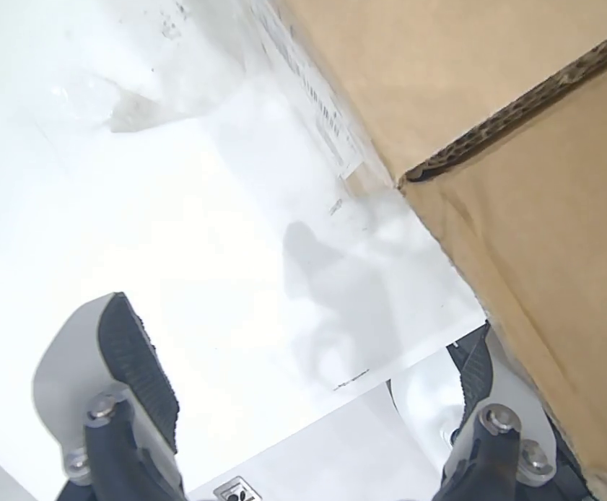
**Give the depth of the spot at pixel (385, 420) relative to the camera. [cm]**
93.2 centimeters.

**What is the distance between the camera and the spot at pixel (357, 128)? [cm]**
10.9 centimeters.

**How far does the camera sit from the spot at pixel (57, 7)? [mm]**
256 millimeters.

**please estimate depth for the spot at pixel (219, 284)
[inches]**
11.0 inches.

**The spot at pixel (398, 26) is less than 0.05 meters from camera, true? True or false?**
False.

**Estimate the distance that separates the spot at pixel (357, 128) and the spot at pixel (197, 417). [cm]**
29.1 centimeters.

